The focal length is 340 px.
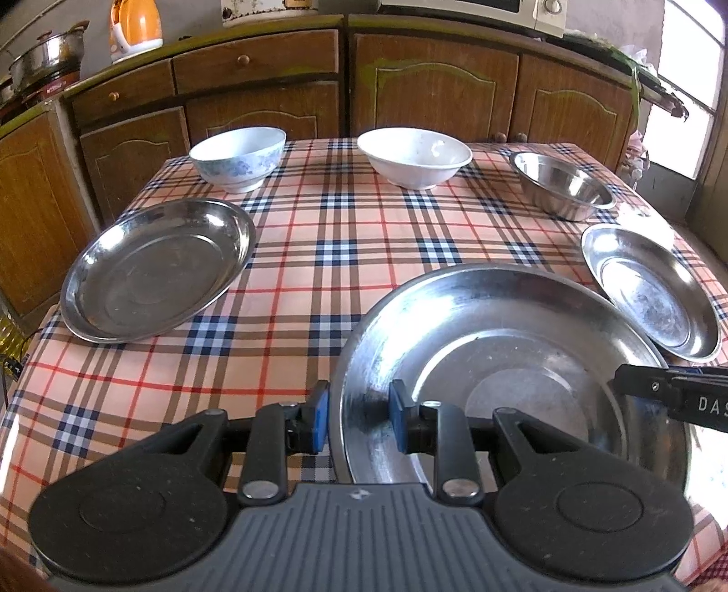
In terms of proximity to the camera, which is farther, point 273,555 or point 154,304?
point 154,304

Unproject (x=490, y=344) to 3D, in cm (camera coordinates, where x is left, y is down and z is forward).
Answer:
(-7.9, 2.1, 19.8)

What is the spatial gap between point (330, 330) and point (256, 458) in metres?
0.19

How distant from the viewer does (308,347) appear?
0.829 ft

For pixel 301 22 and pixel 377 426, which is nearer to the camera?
pixel 377 426

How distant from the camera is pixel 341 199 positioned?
1.322 ft

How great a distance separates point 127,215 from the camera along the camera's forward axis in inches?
15.05

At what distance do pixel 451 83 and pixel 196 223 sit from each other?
620 mm

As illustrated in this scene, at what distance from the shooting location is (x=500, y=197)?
0.43 m

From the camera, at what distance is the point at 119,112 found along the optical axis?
590 mm

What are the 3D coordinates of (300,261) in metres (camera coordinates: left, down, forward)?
(0.059, -0.048, 0.321)

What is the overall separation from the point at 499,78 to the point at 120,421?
877 millimetres

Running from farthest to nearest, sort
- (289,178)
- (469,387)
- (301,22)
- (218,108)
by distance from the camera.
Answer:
(218,108), (301,22), (289,178), (469,387)

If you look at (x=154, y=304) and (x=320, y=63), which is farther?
(x=320, y=63)

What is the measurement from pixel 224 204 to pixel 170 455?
33.7 centimetres

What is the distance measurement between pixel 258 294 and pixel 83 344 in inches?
7.11

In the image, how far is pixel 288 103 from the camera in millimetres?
650

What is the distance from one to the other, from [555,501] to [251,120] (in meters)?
0.84

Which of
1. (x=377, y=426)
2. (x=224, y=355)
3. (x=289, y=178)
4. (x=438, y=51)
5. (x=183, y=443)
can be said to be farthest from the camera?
(x=438, y=51)

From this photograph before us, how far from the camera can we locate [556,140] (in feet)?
2.24

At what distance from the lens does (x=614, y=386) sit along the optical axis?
0.552 feet

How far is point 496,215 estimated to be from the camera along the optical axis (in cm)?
39.3

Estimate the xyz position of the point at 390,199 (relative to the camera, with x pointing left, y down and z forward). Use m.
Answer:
(-0.035, -0.138, 0.405)
